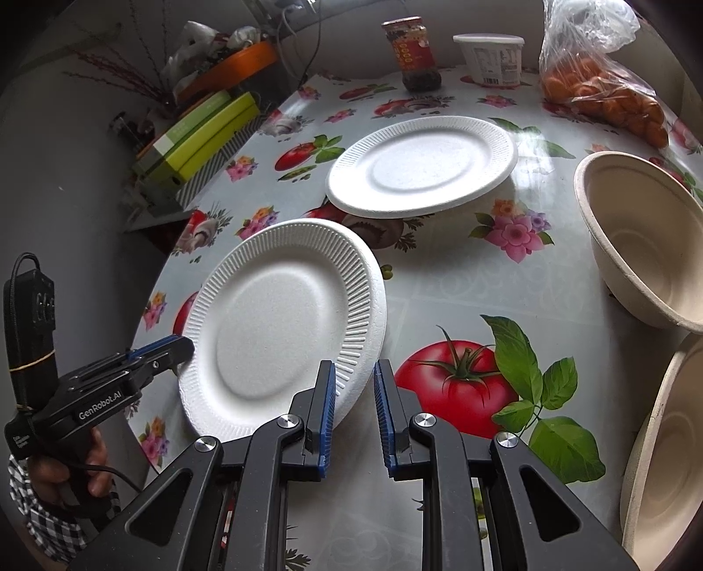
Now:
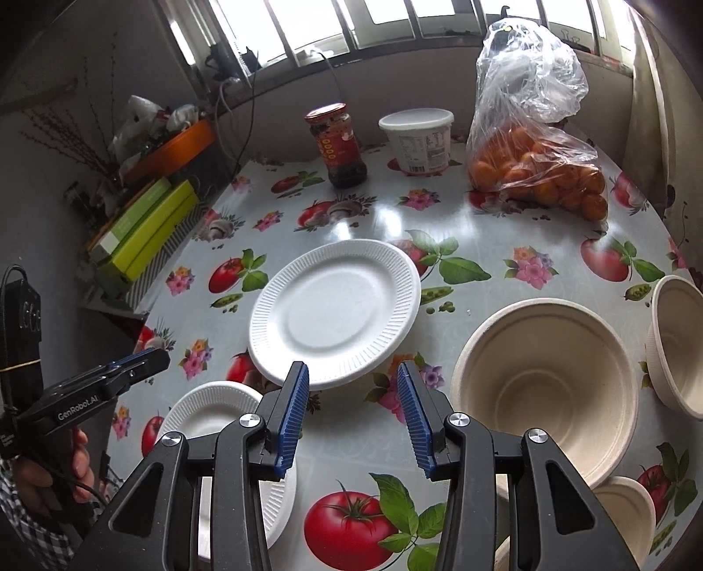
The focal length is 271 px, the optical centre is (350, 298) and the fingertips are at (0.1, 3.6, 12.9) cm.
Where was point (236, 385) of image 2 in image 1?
[311, 224]
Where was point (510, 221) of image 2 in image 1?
[584, 127]
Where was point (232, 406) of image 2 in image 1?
[305, 247]
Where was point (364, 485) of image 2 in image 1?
[474, 331]
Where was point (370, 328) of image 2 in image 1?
[466, 174]
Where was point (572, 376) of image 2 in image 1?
[665, 244]
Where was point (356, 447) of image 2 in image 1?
[462, 286]
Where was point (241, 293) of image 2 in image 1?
[314, 165]
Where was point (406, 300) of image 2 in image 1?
[503, 153]
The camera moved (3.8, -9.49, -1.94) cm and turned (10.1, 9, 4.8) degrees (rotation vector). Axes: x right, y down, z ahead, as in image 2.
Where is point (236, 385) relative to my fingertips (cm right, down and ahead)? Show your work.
Match in image 1: (311, 224)
Lens distortion: too large to triangulate
Depth by eye ≈ 22.0 cm
Right of the camera ≈ -10.3 cm
Down from the camera ≈ 7.8 cm
Offset = (right, down, depth) - fingertips = (-10.3, 7.8, 22.0) - (0.1, 3.6, 12.9) = (-10.4, 4.2, 9.1) cm
Is that point where the fingertips would close? no
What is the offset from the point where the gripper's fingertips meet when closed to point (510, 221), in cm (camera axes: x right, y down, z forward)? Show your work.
Match in image 1: (584, 127)
Lens distortion: too large to triangulate
Depth by eye ≈ 26.8 cm
Right of the camera ≈ 18.7 cm
Down from the camera ≈ -9.0 cm
Offset = (right, down, depth) - fingertips = (18.7, -9.0, 26.8) - (0.1, 3.6, 12.9) = (18.6, -12.6, 13.9) cm
Is that point where the fingertips would close? no
